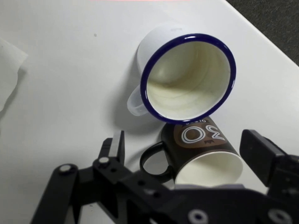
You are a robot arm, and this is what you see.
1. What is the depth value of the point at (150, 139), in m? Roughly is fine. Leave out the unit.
0.34
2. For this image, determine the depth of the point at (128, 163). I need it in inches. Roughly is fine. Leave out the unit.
14
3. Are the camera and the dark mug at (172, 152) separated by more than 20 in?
nope
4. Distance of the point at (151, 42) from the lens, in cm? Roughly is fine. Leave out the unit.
22
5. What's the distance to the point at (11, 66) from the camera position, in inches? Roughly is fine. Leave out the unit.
9
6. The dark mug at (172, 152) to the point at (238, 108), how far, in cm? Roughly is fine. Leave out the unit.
13
